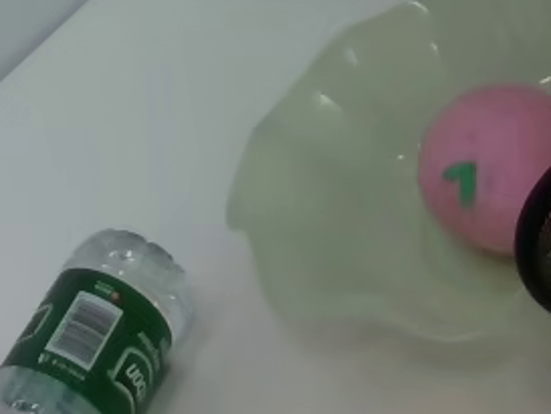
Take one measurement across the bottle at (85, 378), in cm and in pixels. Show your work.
True span ≈ 5.9 cm
Opposite edges: (19, 340), (142, 412)
Span in the image = √((142 − 19)² + (412 − 340)²) = 143 px
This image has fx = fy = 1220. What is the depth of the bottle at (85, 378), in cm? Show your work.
Depth = focal length × true span / span in the image = 1220 × 5.9 / 143 = 50.3 cm
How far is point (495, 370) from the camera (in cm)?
44.3
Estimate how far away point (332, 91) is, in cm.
55.7
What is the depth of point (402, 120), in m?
0.556
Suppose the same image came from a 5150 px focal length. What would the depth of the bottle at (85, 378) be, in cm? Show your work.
Depth = focal length × true span / span in the image = 5150 × 5.9 / 143 = 212.5 cm
